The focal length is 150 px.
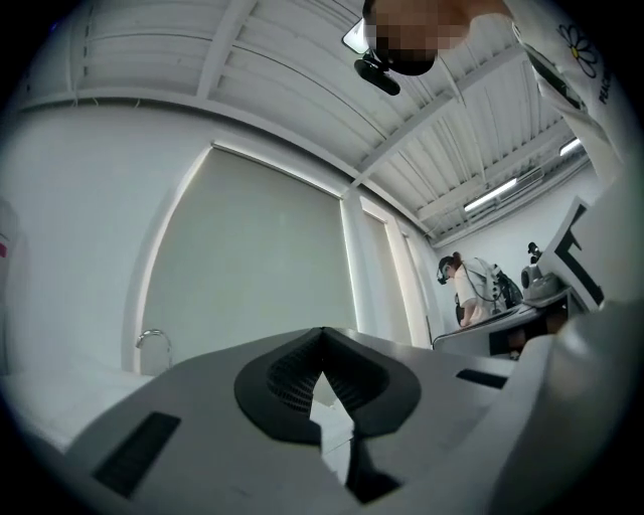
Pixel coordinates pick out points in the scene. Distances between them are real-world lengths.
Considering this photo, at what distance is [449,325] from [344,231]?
2.962 meters

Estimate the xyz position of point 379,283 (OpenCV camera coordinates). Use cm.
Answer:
(58.2, 27.2, 139.7)

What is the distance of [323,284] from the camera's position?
1212mm

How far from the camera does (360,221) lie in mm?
1637

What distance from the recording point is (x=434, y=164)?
1689 mm

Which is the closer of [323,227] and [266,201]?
[266,201]

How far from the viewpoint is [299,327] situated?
3.146ft

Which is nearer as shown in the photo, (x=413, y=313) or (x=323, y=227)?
(x=323, y=227)

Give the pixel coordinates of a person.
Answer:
(471, 293)

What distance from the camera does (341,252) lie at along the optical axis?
1486mm

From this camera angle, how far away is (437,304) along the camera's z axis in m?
2.144

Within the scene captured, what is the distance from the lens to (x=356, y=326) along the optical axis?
4.062ft

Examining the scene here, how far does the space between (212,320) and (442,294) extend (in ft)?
11.982

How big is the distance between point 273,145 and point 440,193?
2.782 m

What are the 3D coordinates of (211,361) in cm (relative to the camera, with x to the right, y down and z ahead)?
(-5.8, 5.7, 6.1)

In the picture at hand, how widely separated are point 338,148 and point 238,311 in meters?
1.911

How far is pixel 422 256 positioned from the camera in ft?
8.501
